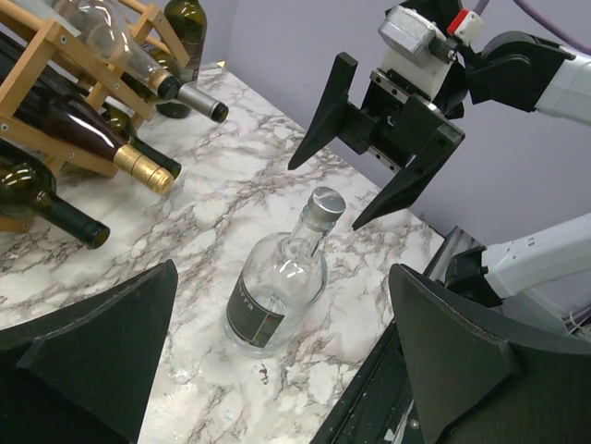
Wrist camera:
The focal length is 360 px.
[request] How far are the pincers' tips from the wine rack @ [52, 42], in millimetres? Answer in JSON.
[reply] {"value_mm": 367}
